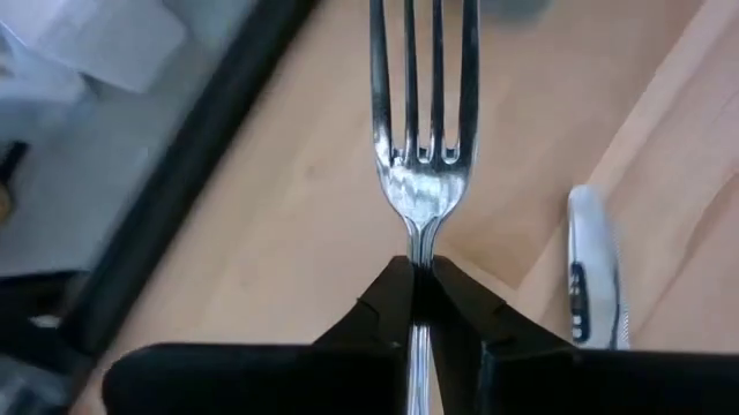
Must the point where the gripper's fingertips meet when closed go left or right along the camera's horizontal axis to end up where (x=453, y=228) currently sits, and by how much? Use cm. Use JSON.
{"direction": "right", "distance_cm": 2.5}

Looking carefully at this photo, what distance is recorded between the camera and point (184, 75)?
0.198 metres

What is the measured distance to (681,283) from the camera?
0.144 m

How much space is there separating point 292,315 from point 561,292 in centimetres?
11.9

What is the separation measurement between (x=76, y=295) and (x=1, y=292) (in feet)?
0.120

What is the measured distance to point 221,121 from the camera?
7.04 inches

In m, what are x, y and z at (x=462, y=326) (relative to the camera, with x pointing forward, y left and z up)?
(0.067, -0.016, -0.021)

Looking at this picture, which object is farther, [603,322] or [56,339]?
[56,339]

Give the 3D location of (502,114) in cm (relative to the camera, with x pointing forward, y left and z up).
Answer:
(16.3, -5.7, 4.2)

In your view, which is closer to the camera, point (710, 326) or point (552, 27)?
point (710, 326)

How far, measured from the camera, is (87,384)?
0.200 metres

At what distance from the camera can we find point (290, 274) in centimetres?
17.7

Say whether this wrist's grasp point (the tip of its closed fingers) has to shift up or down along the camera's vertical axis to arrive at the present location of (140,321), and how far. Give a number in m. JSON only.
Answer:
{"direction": "down", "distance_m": 0.038}

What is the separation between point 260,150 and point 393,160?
0.107 meters

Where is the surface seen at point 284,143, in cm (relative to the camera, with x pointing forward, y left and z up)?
(18.3, 4.3, 3.3)

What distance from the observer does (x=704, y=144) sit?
14.7 centimetres

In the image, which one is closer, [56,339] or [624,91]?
[624,91]

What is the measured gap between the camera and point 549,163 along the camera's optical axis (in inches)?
6.22

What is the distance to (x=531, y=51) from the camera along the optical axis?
163 millimetres

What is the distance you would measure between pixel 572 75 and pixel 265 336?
181 mm

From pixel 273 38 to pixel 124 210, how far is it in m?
0.111

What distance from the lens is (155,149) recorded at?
199mm

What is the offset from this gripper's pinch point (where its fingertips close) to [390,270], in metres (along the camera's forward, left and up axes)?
(-0.012, 0.005, 0.004)

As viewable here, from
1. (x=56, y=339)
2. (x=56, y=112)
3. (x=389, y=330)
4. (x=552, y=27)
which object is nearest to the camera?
(x=389, y=330)

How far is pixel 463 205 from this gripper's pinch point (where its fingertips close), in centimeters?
6.7

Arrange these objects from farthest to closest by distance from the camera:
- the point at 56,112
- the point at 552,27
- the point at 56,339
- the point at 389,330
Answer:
the point at 56,112, the point at 56,339, the point at 552,27, the point at 389,330

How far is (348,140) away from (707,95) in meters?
0.149
